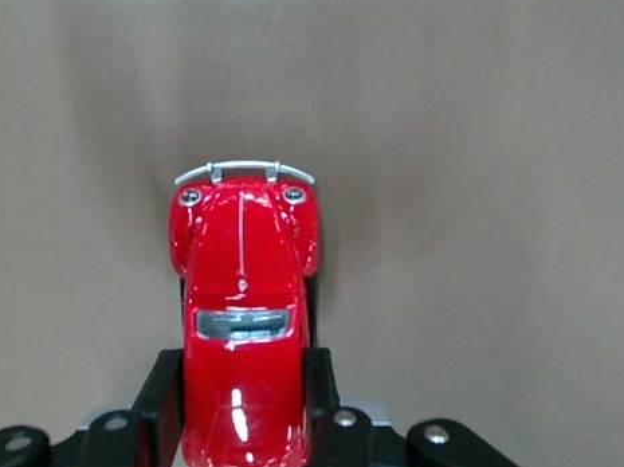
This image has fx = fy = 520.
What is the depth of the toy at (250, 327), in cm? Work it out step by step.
Actual span ~ 3.5 cm
Opposite edges: (185, 329), (311, 327)
Span in the image = sqrt((311 - 185)**2 + (329 - 327)**2) = 126 px
Distance = focal length * actual span / span in the image = 520 * 3.5 / 126 = 14.4 cm
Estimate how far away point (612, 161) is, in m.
0.17
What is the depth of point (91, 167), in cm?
16.8
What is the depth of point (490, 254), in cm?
17.3
